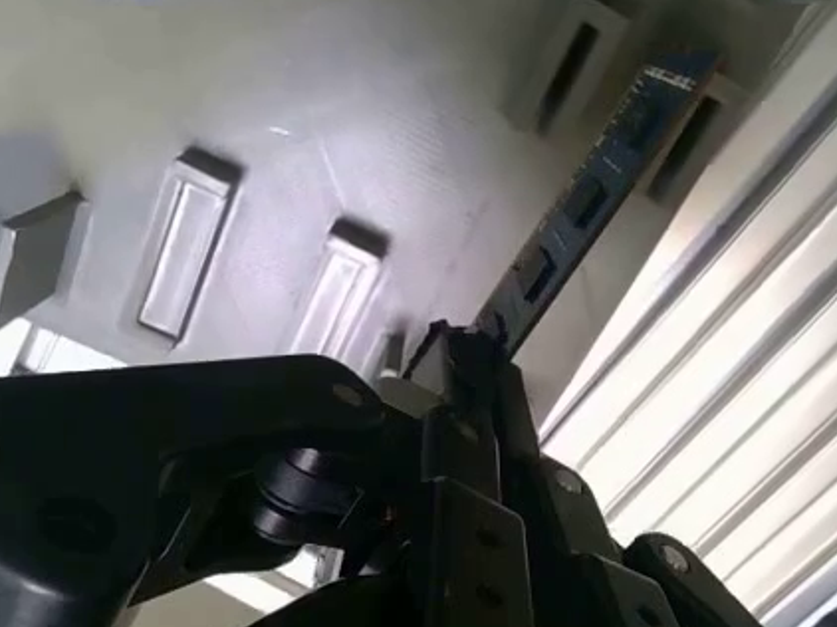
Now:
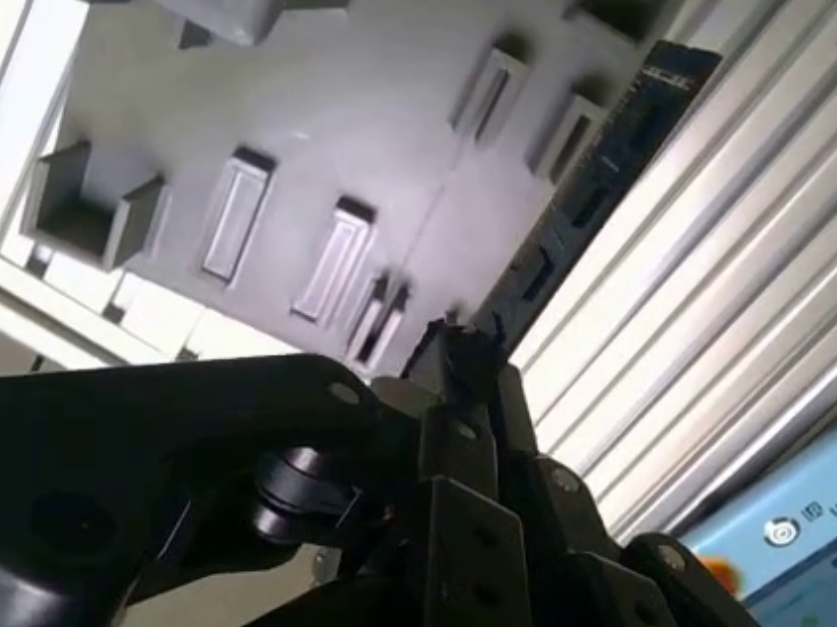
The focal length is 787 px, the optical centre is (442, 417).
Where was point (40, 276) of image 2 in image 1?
out of view
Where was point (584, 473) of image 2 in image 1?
hidden
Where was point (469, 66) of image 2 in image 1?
[521, 21]
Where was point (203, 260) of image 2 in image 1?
[139, 311]
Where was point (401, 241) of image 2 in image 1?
[425, 280]
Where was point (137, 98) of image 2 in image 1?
[36, 75]
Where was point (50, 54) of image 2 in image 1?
out of view
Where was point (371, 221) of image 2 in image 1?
[382, 254]
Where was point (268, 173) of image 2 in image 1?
[231, 185]
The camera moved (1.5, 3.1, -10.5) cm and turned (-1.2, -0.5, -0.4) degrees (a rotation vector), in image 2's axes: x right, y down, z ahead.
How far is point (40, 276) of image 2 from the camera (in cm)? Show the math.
In image 1: out of view, so can't triangulate
Depth by eye ≈ 36.9 cm
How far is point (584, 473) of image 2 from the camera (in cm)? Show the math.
In image 1: hidden, so can't triangulate
Depth by eye ≈ 40.9 cm
